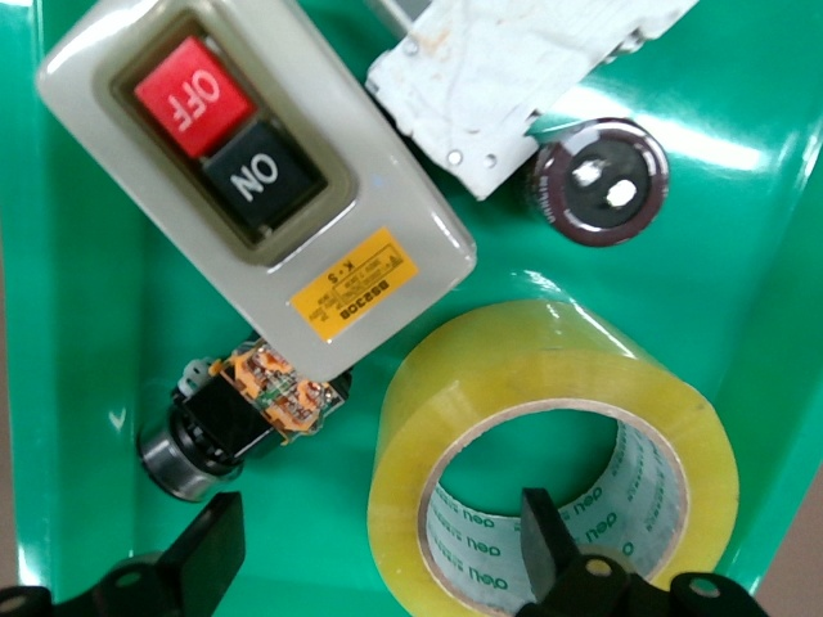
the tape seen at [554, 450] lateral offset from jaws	right: 6.5 cm
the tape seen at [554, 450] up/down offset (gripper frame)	up: 0.6 cm
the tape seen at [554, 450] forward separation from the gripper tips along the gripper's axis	3.3 cm
